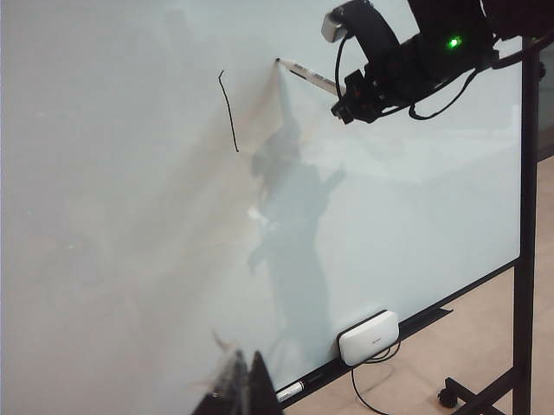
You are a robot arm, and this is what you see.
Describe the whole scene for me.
A dark robot gripper with a green light holds a white marker with its tip at a whiteboard, near a single black stroke. The board has a dark frame and stand, with a white rounded device and another marker along its bottom edge. A blurry dark shape pokes in at the bottom of the view, and a cable hangs down to the beige floor.

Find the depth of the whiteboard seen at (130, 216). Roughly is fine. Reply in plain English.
20 inches, roughly.

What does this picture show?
A robot gripper holding a marker up to a whiteboard that has one black line drawn on it.

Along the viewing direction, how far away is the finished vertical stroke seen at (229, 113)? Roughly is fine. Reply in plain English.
21 inches, roughly.

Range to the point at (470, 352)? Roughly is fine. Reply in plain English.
Depth: 63 inches.

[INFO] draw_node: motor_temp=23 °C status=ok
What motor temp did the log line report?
23 °C

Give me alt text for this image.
Robot gripper with a marker at a whiteboard bearing one black stroke.

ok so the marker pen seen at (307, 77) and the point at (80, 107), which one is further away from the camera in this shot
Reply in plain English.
The farther one is the marker pen seen at (307, 77).

